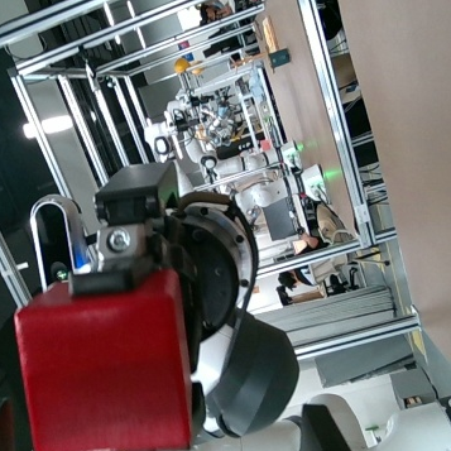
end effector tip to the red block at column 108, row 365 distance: 61 mm
